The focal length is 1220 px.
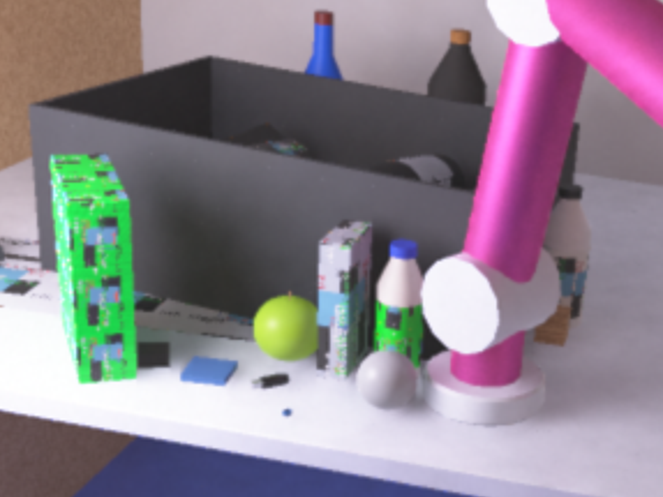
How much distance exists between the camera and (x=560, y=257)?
1549 millimetres

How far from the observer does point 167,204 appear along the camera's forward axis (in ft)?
5.215

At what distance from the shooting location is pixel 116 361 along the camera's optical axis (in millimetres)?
1406

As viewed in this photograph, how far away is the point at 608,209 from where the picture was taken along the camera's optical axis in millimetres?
2071

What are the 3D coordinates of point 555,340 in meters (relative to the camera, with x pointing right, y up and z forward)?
(0.282, -0.116, 1.534)

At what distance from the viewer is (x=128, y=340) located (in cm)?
140.1

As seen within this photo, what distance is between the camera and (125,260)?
4.489ft

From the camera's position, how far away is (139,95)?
1824mm

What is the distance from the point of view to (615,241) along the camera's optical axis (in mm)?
1916

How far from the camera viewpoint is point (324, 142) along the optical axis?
75.34 inches

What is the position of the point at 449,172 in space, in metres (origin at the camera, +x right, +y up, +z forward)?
(0.168, 0.110, 1.763)

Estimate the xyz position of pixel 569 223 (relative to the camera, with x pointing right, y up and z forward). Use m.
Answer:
(0.301, 0.035, 1.540)
